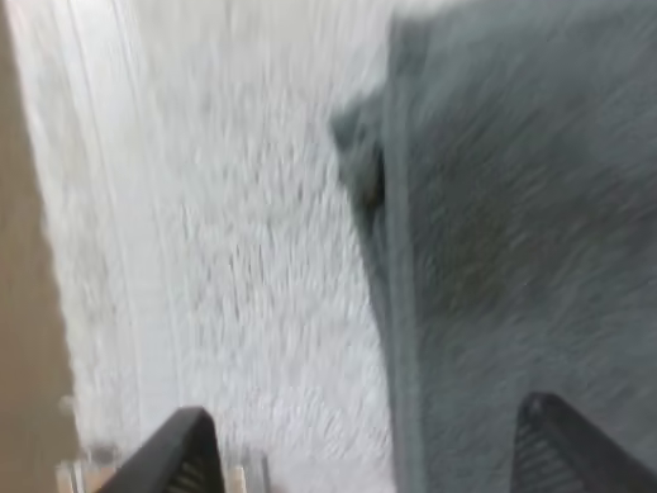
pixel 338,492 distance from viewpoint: 26.2 cm
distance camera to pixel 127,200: 26.7 cm
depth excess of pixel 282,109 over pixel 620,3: 3.8 cm
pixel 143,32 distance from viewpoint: 25.0 cm
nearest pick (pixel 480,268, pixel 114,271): Pixel 480,268
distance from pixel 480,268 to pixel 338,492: 9.4 cm
